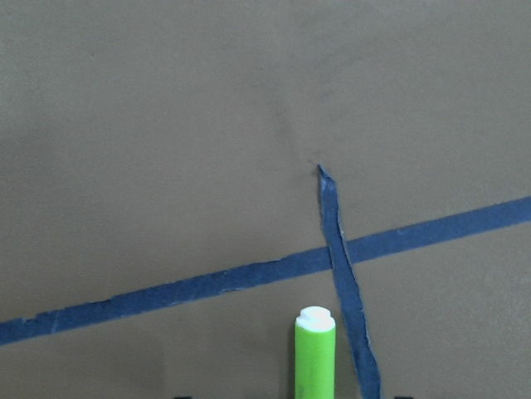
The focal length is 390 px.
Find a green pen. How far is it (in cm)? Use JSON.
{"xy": [314, 324], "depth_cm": 15.2}
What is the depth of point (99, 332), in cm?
16.7
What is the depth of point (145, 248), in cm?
16.5
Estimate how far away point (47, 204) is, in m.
0.165
